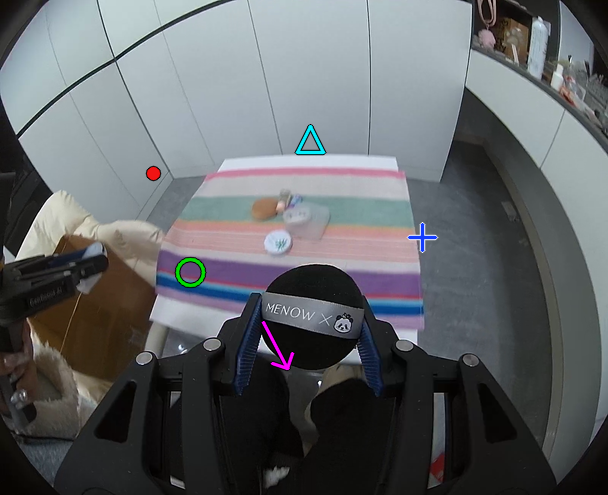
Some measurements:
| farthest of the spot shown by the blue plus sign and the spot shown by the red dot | the spot shown by the red dot |
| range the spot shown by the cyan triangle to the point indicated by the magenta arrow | 1.061 m |
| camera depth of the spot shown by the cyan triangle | 1.138 m |
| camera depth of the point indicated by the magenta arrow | 0.765 m |
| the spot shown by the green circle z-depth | 0.482 m |
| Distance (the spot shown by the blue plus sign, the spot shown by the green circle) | 0.950 m |
